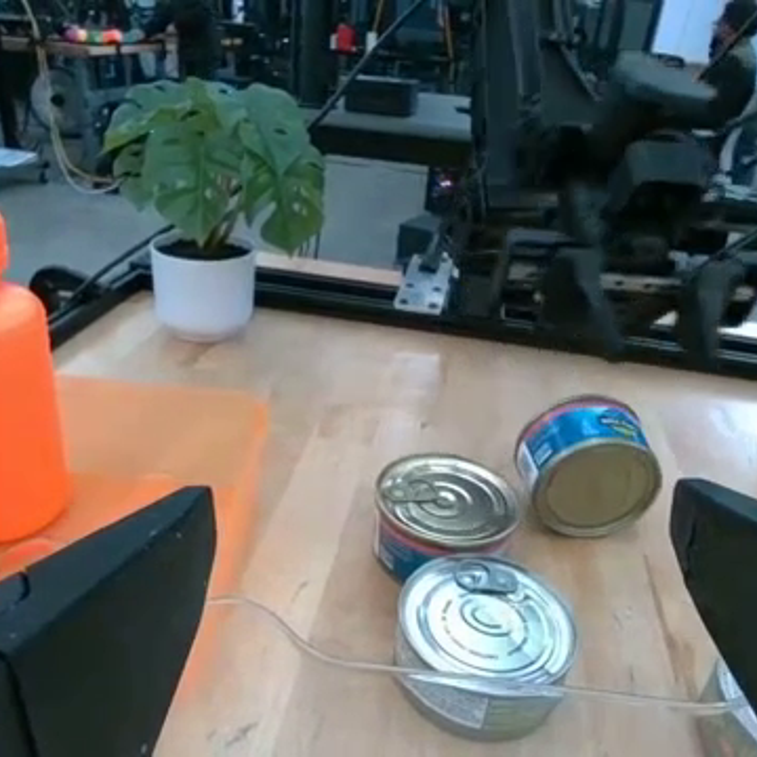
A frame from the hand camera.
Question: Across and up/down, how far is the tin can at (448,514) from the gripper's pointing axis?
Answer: The in-plane displacement from the gripper axis to the tin can at (448,514) amounts to 0.029 m to the right and 0.142 m down.

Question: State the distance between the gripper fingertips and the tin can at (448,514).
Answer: The fingertips are 0.278 m from the tin can at (448,514).

